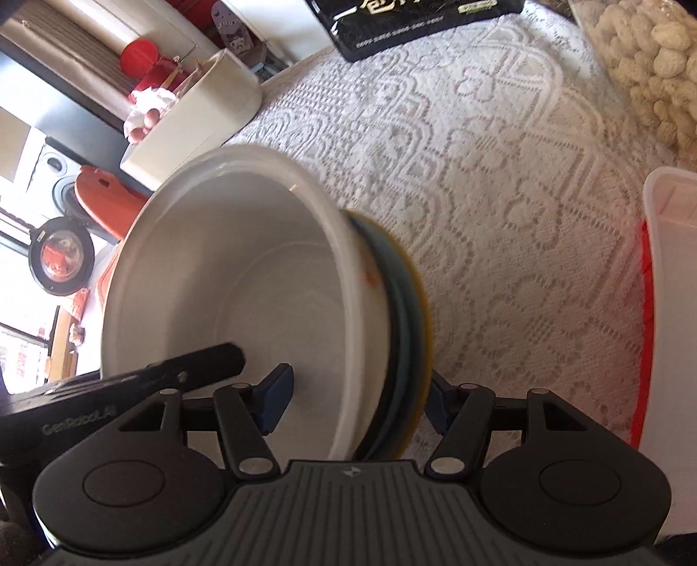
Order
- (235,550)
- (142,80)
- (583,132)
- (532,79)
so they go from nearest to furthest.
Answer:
(235,550) < (583,132) < (532,79) < (142,80)

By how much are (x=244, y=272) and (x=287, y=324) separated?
0.031 meters

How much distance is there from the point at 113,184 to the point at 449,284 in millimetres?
789

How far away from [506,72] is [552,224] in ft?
0.529

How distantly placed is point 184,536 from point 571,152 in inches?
10.05

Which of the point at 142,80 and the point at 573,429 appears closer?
the point at 573,429

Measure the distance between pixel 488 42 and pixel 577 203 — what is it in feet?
0.705

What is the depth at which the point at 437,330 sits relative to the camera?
182mm

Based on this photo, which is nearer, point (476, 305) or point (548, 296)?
point (548, 296)

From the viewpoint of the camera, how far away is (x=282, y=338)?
14.2 centimetres

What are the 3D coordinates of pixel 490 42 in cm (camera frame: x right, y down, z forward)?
(14.1, -25.4, 23.4)

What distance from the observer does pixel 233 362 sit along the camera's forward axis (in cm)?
14.4

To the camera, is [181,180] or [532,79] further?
[532,79]

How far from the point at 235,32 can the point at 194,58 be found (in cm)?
37.4

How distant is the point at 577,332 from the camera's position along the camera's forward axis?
0.461 ft

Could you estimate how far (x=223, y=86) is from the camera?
34.2 cm

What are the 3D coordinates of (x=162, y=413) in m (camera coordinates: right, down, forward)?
(-0.052, 0.033, 0.074)

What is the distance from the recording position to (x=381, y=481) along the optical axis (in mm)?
52

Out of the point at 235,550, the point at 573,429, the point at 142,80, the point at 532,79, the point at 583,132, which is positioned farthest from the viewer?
the point at 142,80

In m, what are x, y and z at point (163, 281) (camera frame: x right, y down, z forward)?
(-0.085, -0.005, 0.129)

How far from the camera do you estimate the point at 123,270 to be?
0.118 m

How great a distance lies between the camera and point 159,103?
0.365m

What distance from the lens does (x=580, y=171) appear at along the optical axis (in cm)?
16.1
